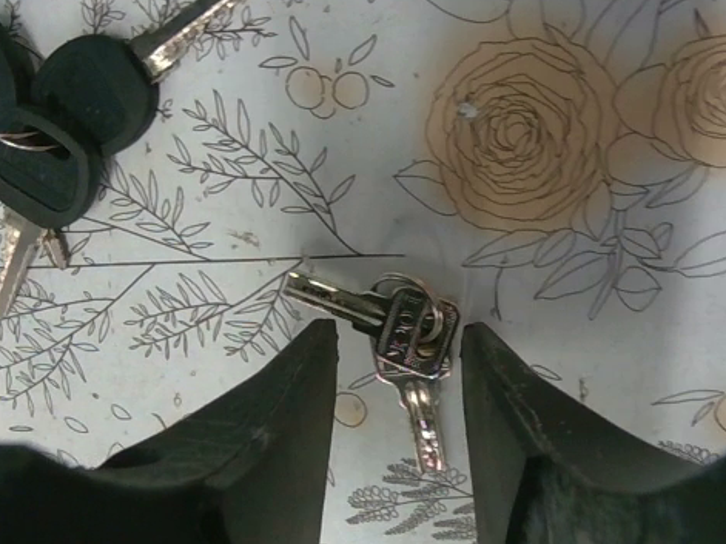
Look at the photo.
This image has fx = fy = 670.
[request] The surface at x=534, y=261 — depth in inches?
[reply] 5.7 in
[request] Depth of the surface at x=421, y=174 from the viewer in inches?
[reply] 5.8 in
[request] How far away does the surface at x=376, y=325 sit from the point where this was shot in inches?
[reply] 6.0 in
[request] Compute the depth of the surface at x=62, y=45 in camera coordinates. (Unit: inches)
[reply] 6.4 in
